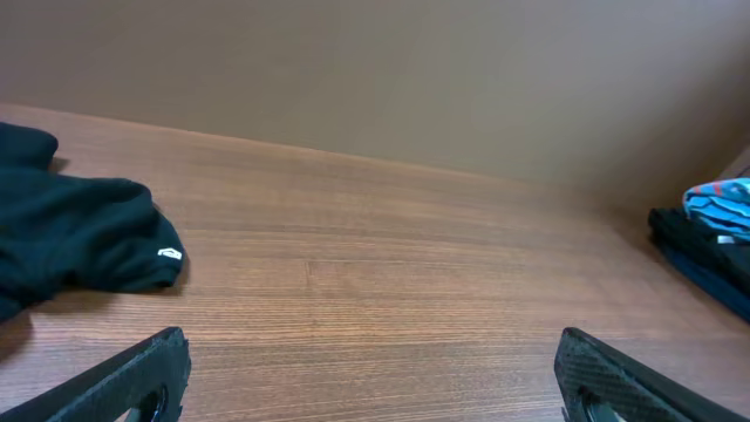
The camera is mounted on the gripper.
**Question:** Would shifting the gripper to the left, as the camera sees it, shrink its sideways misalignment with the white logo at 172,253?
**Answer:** yes

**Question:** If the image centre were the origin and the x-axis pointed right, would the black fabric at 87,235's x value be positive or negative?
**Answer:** negative

